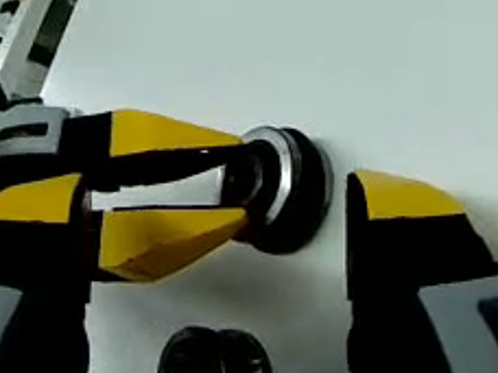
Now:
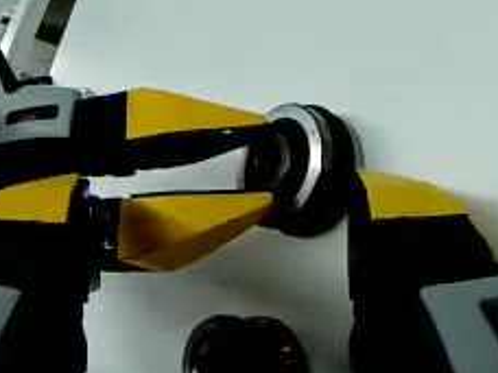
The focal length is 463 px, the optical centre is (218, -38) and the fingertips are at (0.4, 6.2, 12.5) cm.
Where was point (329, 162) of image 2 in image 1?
[299, 181]
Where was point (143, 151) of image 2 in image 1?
[126, 168]
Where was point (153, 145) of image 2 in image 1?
[136, 162]
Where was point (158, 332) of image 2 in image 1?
[137, 341]
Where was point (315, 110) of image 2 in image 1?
[288, 132]
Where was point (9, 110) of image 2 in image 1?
[2, 126]
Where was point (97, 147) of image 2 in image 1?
[83, 163]
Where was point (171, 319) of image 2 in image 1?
[149, 329]
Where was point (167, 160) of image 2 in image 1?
[148, 177]
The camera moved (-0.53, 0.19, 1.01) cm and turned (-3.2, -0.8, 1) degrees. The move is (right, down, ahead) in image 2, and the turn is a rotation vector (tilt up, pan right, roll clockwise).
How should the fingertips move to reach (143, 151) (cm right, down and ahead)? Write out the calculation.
In image 1: (126, 168)
Lens distortion: too large to triangulate
Estimated depth ≈ 14.2 cm
Right of the camera ≈ -2.5 cm
Down from the camera ≈ 6.2 cm
From the fingertips = (right, down, depth) - fingertips = (-2.5, 6.2, 14.2) - (0.4, 6.2, 12.5) = (-2.9, 0.0, 1.7) cm
Between the fingers? no
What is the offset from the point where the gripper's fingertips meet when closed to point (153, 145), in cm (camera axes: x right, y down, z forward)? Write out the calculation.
In image 1: (136, 162)
Lens distortion: too large to triangulate
Estimated depth ≈ 14.1 cm
Right of the camera ≈ -2.1 cm
Down from the camera ≈ 5.9 cm
From the fingertips = (right, down, depth) - fingertips = (-2.1, 5.9, 14.1) - (0.4, 6.2, 12.5) = (-2.5, -0.3, 1.6) cm
Between the fingers? no
